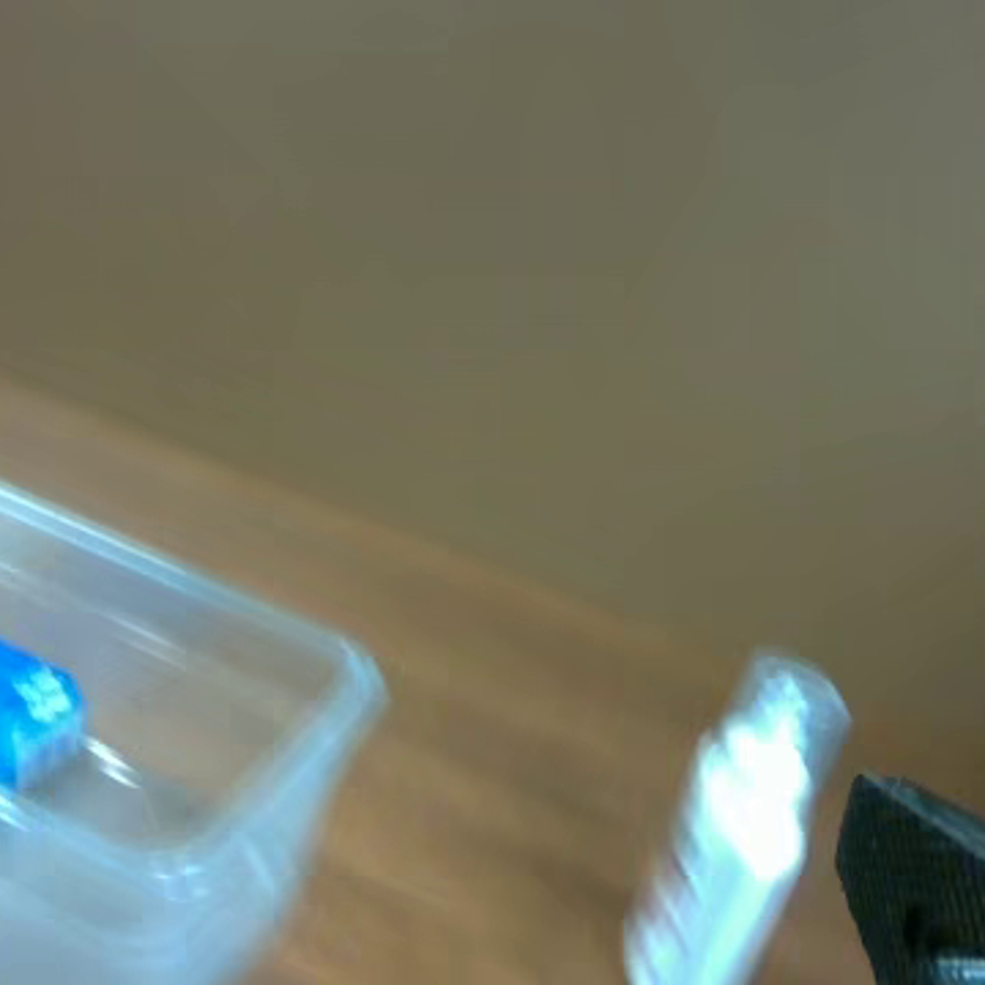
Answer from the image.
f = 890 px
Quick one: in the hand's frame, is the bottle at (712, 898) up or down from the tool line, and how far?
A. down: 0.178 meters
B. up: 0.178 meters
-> A.
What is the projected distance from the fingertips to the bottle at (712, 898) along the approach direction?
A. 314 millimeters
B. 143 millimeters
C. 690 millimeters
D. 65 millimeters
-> B.
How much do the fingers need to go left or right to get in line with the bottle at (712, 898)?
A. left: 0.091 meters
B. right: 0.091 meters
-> B.
